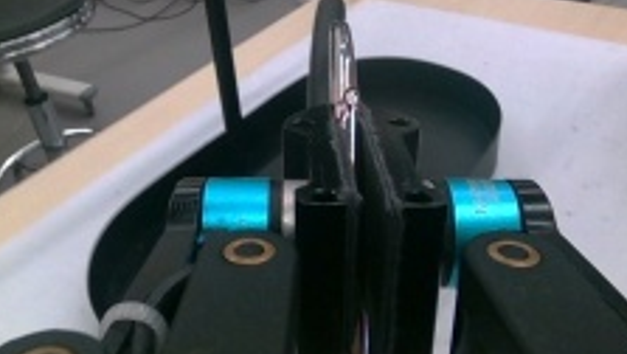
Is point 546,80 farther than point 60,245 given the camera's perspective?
Yes

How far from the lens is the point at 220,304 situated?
0.065m

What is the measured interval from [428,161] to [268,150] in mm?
109

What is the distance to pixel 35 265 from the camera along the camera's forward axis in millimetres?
361

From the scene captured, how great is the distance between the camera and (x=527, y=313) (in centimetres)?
6.5

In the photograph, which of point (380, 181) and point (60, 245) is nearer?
point (380, 181)

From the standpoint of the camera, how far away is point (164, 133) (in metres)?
0.488

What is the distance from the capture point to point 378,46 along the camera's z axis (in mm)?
547

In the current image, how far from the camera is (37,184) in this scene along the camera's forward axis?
44.4 cm

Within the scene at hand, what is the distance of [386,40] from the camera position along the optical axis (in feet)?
1.810

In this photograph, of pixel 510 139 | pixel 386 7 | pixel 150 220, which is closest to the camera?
pixel 150 220

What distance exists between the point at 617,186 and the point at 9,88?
1.890m

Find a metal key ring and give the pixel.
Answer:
(335, 68)

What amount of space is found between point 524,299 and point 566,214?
316mm

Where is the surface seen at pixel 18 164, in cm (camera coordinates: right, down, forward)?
(-68.3, -2.9, 138.4)

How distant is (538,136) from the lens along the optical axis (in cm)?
42.0

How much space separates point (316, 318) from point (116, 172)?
391 millimetres

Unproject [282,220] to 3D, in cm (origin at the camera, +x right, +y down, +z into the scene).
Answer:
(-0.4, 0.6, 8.7)
